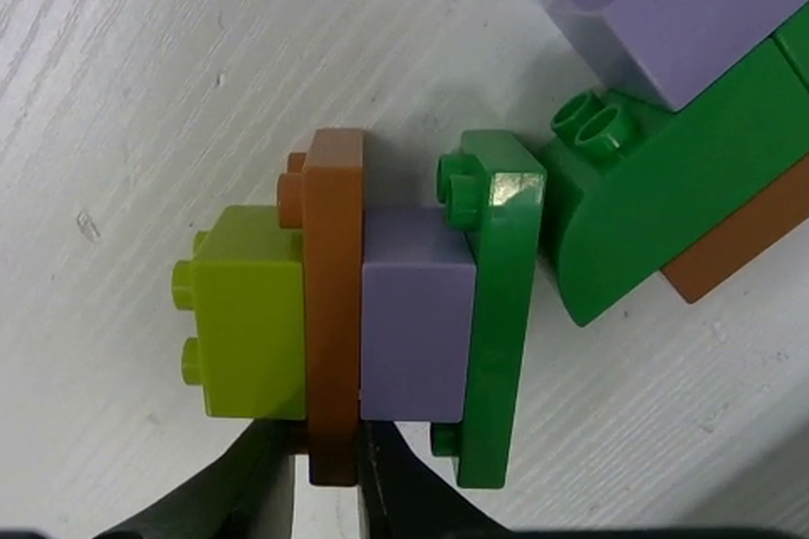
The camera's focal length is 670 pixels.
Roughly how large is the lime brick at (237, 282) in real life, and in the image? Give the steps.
Actual size ≈ 4.2 cm
Edge pixels: (236, 207), (241, 417)
Apparent size = √((241 - 236)² + (417 - 207)²) = 210 px
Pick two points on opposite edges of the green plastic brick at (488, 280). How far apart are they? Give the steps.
Actual size ≈ 6.8 cm
Edge pixels: (483, 488), (492, 132)
Apparent size = √((492 - 483)² + (488 - 132)²) = 356 px
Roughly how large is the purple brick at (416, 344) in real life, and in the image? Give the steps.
Actual size ≈ 4.2 cm
Edge pixels: (414, 419), (421, 208)
Apparent size = √((421 - 414)² + (419 - 208)²) = 211 px
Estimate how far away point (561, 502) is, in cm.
17.3
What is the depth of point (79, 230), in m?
0.142
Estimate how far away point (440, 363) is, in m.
0.119
